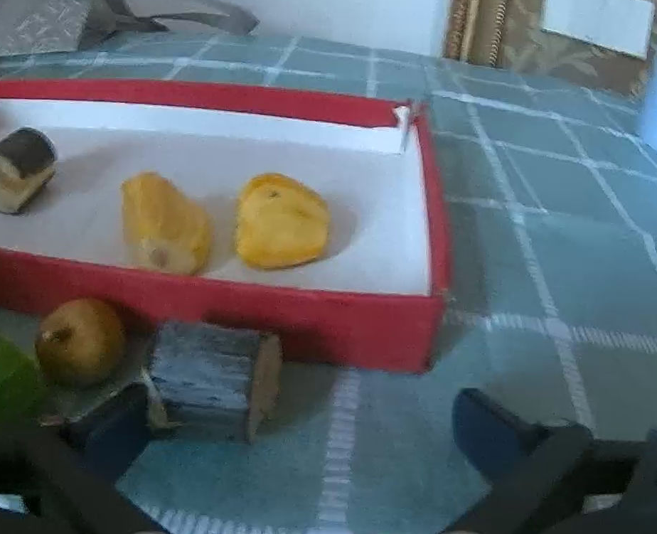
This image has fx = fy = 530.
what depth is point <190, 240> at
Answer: About 210mm
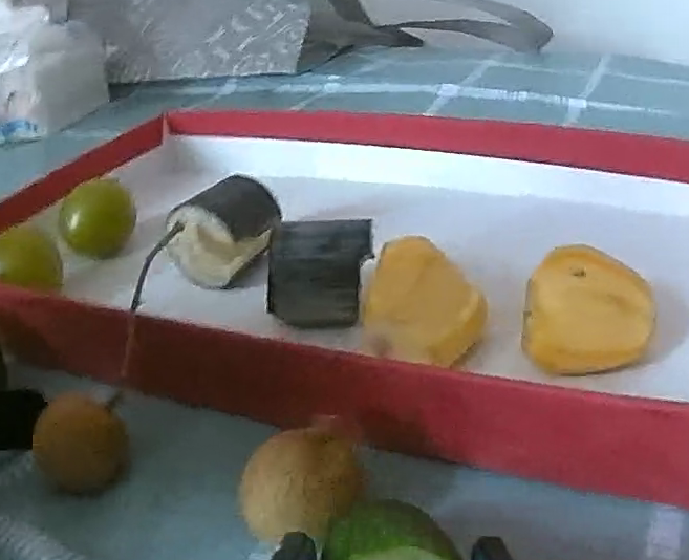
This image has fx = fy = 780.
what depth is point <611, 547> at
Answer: About 170mm
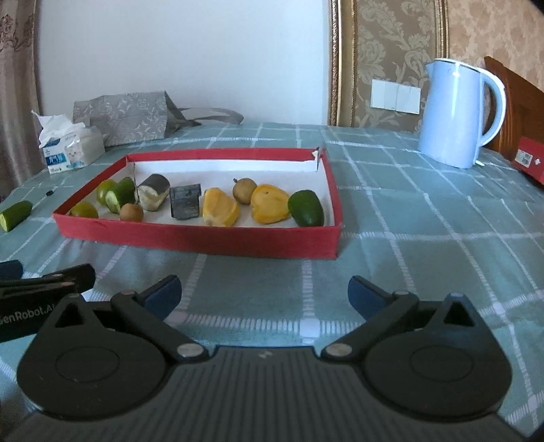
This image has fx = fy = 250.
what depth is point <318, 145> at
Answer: About 478mm
